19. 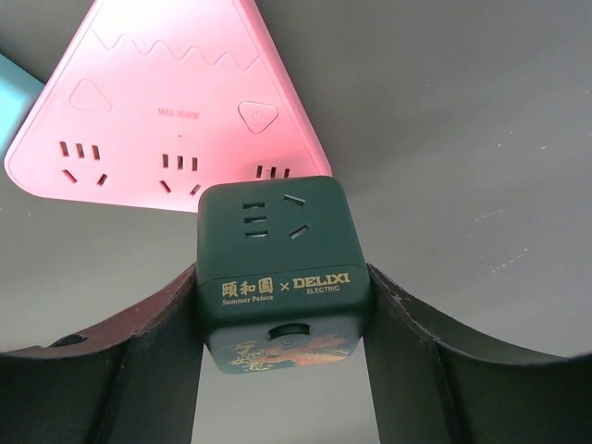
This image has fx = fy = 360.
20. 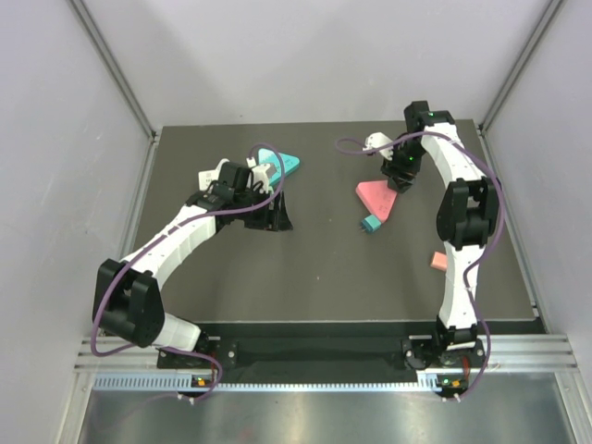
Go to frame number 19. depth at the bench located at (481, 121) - 0.20 meters
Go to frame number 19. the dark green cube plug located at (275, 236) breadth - 0.06 meters
